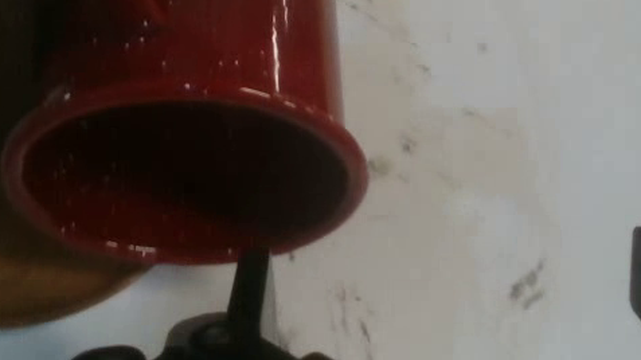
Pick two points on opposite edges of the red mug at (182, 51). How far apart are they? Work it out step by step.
Physical size: about 7.6 cm
Edge pixels: (54, 26), (339, 82)
Size in pixels = sqrt((339 - 54)^2 + (82 - 26)^2) = 290 px
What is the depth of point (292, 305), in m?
0.301
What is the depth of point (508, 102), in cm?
37.3
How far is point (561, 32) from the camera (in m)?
0.402
